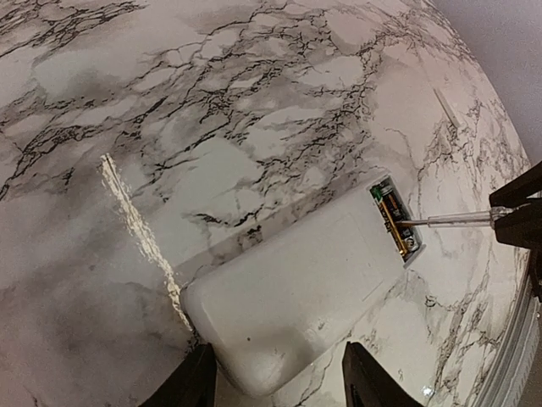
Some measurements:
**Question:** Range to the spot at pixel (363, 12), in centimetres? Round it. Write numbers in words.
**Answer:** twenty-four centimetres

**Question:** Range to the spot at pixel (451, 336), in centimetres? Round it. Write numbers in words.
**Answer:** seventeen centimetres

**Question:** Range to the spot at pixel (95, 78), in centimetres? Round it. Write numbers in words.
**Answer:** eleven centimetres

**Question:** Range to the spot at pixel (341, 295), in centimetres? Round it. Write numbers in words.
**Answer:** twelve centimetres

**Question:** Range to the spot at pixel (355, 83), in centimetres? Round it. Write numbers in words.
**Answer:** nineteen centimetres

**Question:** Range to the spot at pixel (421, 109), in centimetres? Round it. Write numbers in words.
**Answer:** twenty-two centimetres

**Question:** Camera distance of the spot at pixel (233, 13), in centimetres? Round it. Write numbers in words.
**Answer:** sixteen centimetres

